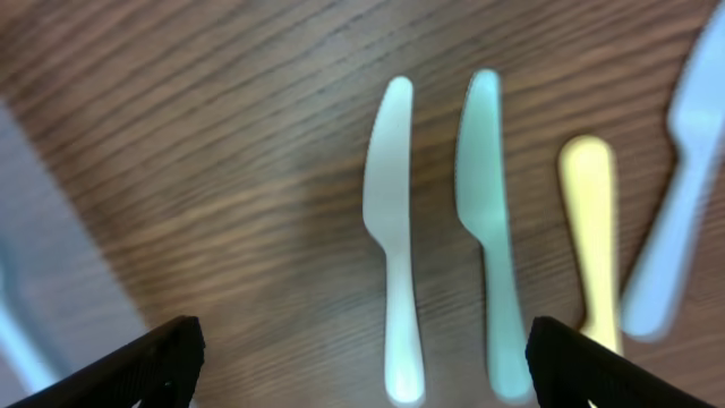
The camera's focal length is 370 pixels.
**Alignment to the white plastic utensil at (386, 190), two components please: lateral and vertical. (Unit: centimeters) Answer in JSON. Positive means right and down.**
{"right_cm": 1.3, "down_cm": -0.1}

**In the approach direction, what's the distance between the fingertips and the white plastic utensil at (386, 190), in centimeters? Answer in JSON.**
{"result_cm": 9.5}

